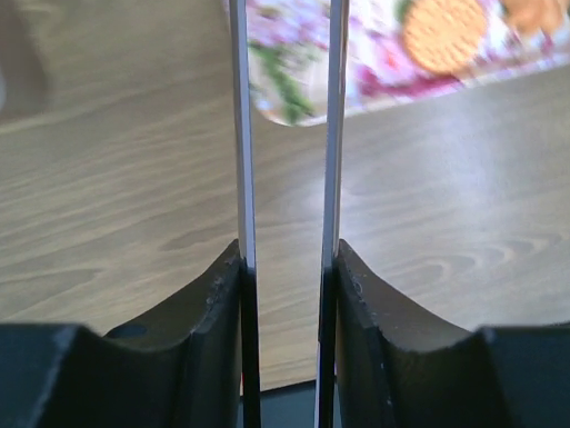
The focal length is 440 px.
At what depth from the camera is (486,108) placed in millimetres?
273

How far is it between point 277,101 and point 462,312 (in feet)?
0.670

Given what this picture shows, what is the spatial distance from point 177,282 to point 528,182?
25.4cm

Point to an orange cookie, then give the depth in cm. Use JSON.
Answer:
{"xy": [445, 28], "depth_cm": 24.4}

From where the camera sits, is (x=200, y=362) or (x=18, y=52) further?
(x=18, y=52)

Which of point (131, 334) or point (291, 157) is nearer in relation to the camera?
point (131, 334)

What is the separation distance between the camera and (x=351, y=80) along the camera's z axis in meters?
0.266

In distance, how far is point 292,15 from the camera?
0.255 meters

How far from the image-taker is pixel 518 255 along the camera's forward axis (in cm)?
30.4

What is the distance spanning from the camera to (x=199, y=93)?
0.900 feet

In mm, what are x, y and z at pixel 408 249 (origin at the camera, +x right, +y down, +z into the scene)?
(87, 25, 305)

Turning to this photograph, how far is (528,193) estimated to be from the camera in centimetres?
29.0

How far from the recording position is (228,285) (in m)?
0.105

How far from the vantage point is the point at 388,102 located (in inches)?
10.11

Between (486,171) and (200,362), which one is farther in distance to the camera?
(486,171)

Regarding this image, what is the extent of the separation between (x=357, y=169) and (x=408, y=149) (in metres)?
0.036

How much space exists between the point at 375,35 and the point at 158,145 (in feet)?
0.505

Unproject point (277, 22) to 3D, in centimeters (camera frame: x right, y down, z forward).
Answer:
(-0.5, -11.5, 25.7)
